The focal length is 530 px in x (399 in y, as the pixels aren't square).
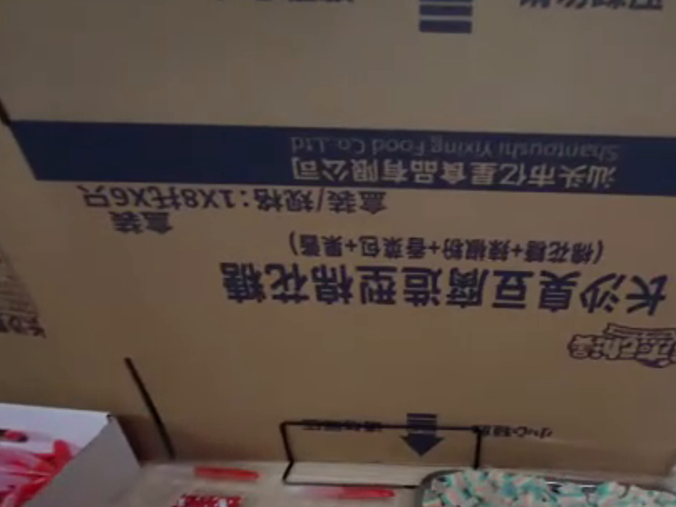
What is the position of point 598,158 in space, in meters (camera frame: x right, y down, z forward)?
(0.202, -0.097, 0.418)

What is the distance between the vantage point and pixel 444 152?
442 millimetres

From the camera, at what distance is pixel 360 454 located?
2.019 ft

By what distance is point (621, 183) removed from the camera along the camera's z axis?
1.377 ft

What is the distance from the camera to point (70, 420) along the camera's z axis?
63.1 centimetres

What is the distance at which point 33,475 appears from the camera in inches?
24.17

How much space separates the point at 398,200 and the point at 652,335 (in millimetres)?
293

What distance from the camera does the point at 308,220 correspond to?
49.1 centimetres

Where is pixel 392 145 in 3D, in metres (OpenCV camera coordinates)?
(0.047, -0.104, 0.450)

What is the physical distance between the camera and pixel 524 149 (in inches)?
16.92

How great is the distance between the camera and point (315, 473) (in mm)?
602

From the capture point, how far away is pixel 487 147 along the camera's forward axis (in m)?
0.435

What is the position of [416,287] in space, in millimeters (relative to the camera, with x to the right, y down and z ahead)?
(74, 41, 495)
